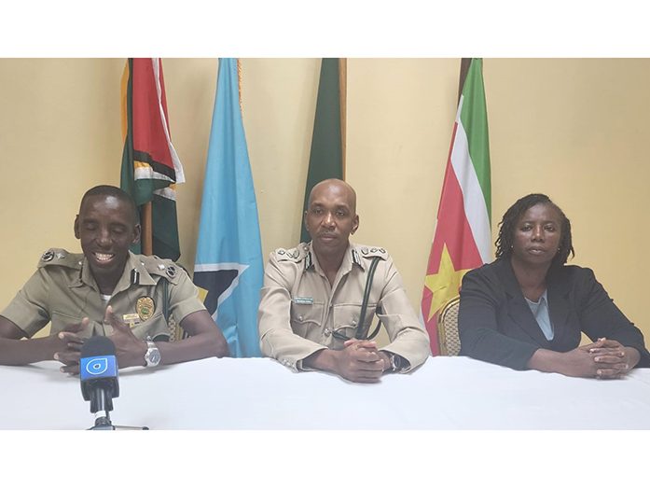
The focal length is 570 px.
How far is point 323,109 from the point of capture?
2.77 m

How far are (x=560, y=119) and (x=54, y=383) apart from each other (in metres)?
2.61

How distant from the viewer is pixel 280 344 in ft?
5.28

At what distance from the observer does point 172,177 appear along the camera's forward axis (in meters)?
2.55

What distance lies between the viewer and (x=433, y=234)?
299 centimetres

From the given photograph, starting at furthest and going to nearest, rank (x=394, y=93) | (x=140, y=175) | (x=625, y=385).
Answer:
1. (x=394, y=93)
2. (x=140, y=175)
3. (x=625, y=385)

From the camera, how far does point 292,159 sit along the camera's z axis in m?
2.93

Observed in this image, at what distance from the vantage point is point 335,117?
276 cm

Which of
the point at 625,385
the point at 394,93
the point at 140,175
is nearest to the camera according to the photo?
the point at 625,385

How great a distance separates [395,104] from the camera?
9.63ft

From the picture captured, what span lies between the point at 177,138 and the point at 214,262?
70cm

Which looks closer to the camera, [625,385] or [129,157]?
[625,385]

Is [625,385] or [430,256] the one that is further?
[430,256]

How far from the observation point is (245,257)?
2670mm

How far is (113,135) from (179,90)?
410 millimetres

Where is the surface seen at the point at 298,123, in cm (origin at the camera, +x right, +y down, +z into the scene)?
(-13, -62, 292)

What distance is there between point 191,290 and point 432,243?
1.42m

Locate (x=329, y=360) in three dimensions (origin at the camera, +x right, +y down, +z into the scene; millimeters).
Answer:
(12, 310, 1509)

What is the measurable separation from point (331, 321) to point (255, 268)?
789 millimetres

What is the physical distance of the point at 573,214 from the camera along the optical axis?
2916 millimetres

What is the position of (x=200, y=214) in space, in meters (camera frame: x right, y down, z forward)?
(-0.61, -0.15, 2.76)

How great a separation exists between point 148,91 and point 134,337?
141cm
